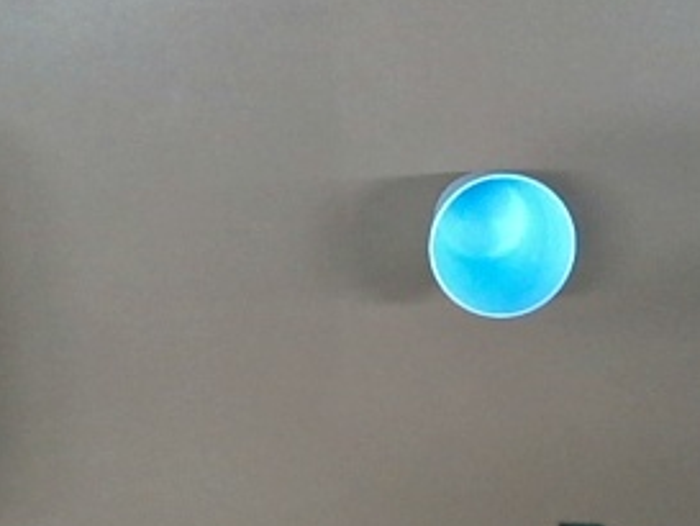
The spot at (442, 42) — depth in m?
Approximately 0.584 m.
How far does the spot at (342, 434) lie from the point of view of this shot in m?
Approximately 0.641 m.
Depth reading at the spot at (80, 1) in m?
Approximately 0.579 m.
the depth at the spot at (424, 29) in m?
Approximately 0.583 m.
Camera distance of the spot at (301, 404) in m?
Approximately 0.637 m.
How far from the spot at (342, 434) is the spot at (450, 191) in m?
Approximately 0.171 m.
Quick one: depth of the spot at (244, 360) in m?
Approximately 0.630 m.
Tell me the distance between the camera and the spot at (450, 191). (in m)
Approximately 0.601 m.
